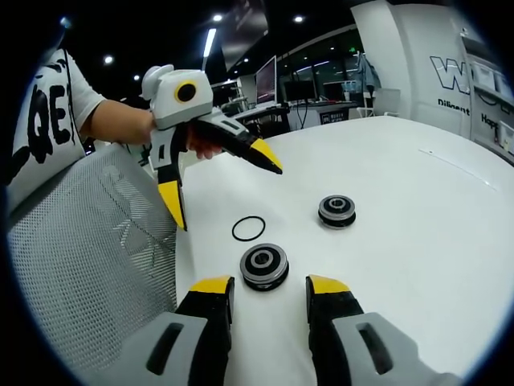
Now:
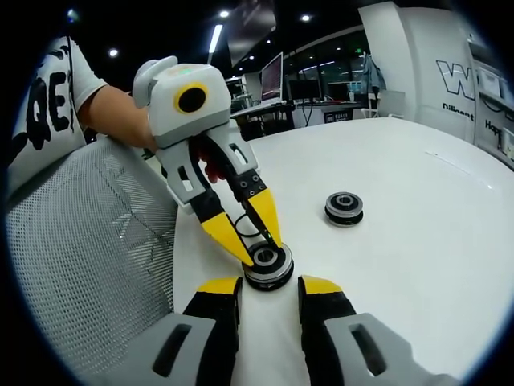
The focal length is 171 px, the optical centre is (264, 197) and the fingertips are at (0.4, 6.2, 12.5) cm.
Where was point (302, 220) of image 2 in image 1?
[296, 224]
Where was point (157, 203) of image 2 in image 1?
[155, 209]
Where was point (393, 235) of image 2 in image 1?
[386, 234]
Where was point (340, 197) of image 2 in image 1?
[332, 200]
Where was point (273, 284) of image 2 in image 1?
[270, 285]
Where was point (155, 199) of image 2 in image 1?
[153, 204]
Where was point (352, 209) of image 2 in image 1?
[345, 211]
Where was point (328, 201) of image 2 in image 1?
[321, 205]
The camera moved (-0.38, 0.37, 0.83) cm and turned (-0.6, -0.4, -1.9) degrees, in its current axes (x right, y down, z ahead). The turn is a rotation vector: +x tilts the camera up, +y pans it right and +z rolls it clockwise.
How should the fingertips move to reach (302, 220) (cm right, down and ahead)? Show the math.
In image 1: (296, 224)
Lens distortion: small
Corrected for the turn = (296, 224) rotated by (0.6, 0.4, 1.9) degrees = (296, 223)
Parallax in x = 296 - 302 = -6 px, too small to triangulate
Depth ≈ 18.6 cm
Right of the camera = (x - centre x) * depth / focal length = (302 - 264) * 18.6 / 171 = 4.1 cm
Down from the camera = (y - centre y) * depth / focal length = (220 - 197) * 18.6 / 171 = 2.5 cm
From the fingertips = (right, down, depth) - fingertips = (4.1, 2.5, 18.6) - (0.4, 6.2, 12.5) = (3.7, -3.7, 6.1) cm
Between the fingers? no
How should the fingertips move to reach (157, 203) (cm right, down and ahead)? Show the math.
In image 1: (155, 209)
Lens distortion: too large to triangulate
Depth ≈ 23.1 cm
Right of the camera ≈ -17.1 cm
Down from the camera ≈ 1.0 cm
From the fingertips = (right, down, depth) - fingertips = (-17.1, 1.0, 23.1) - (0.4, 6.2, 12.5) = (-17.5, -5.2, 10.6) cm
Between the fingers? no
